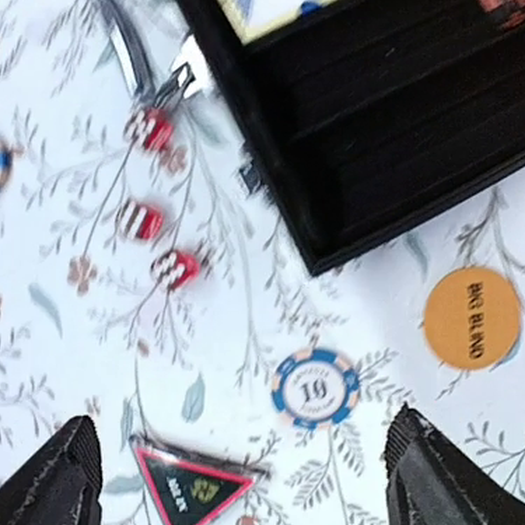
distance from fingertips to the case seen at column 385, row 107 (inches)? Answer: 5.9 in
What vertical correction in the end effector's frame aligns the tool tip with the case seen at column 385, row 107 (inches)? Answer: 1.5 in up
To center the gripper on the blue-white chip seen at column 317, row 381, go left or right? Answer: Right
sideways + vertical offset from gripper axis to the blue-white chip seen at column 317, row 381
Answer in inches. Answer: 1.4 in right / 3.0 in down
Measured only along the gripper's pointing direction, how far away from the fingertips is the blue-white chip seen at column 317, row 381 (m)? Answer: 0.086 m
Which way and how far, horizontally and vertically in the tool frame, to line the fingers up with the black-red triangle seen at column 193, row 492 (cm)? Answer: 2.2 cm left / 12.7 cm down
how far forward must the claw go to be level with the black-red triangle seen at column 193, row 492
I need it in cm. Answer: 5.8 cm
